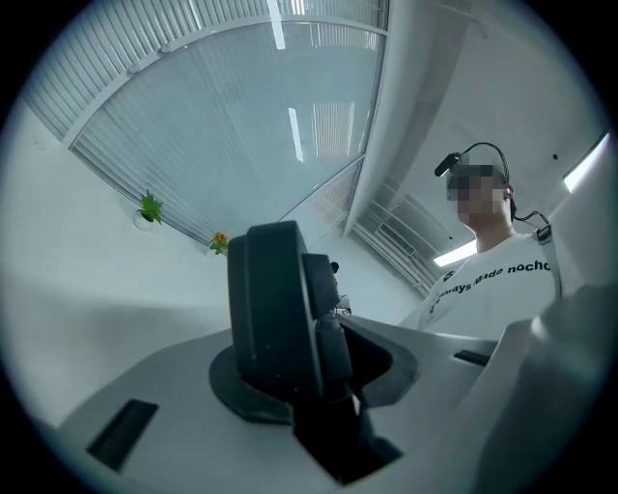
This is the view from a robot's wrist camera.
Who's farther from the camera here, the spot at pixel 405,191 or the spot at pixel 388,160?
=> The spot at pixel 405,191
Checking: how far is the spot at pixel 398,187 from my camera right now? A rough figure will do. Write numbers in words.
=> Two hundred eighteen centimetres
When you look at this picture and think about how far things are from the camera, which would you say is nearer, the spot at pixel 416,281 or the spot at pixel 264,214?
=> The spot at pixel 264,214
